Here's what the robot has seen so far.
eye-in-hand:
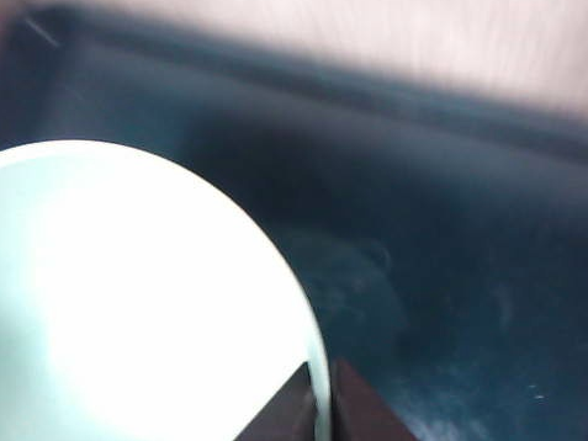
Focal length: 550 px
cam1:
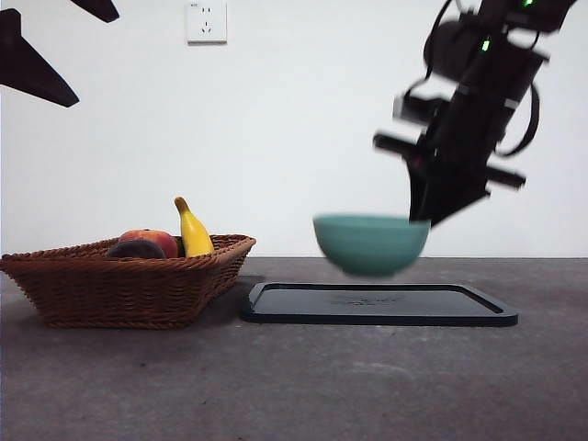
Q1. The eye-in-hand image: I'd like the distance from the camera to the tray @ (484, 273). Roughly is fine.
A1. 17 centimetres

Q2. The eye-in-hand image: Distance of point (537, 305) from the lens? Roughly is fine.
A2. 17 centimetres

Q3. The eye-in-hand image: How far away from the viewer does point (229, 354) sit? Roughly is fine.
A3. 16 centimetres

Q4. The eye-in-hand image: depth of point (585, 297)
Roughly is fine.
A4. 17 centimetres

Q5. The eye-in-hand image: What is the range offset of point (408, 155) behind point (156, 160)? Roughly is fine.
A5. 6 centimetres

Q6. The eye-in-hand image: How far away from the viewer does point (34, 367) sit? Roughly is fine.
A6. 17 centimetres

